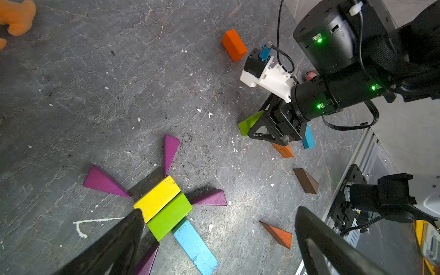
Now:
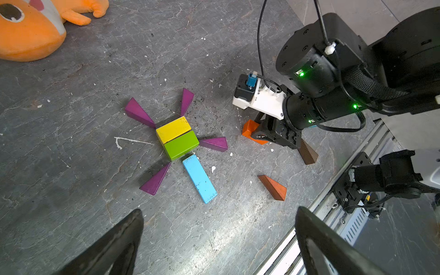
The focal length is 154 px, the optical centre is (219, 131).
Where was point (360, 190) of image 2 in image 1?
[354, 209]
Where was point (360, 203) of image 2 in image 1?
[354, 222]
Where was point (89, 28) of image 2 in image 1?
[7, 52]
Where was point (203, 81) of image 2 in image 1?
[189, 113]
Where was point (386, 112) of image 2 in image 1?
moved
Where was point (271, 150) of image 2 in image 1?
[272, 185]
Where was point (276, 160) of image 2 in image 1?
[277, 196]
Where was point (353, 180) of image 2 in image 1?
[348, 200]
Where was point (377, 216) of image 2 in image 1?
[367, 229]
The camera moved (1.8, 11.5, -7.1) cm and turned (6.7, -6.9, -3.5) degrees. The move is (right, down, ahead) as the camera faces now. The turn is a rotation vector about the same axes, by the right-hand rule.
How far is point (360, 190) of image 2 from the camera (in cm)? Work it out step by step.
Same point in image 1: (354, 209)
Lens distortion: small, but non-square pixels can throw off triangulation
Estimated depth ≈ 41.0 cm
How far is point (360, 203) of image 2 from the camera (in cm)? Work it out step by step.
Same point in image 1: (354, 222)
Lens distortion: small, but non-square pixels can throw off triangulation
Estimated depth ≈ 41.5 cm
